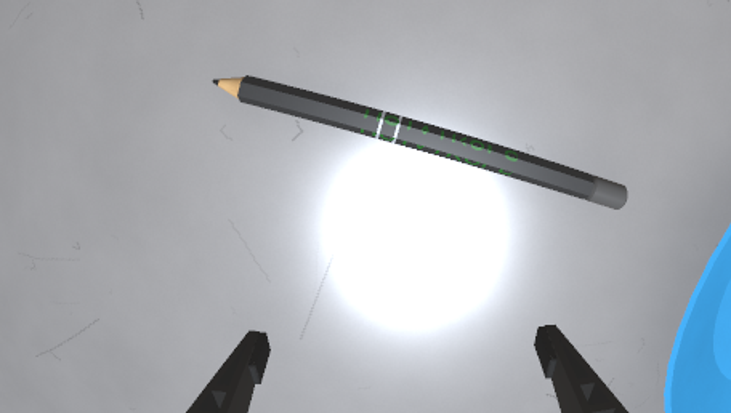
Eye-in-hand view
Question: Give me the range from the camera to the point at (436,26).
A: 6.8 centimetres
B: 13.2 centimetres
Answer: B

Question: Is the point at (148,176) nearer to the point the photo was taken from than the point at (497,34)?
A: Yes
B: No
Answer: B

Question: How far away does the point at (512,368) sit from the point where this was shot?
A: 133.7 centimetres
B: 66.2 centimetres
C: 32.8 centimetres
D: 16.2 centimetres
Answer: D

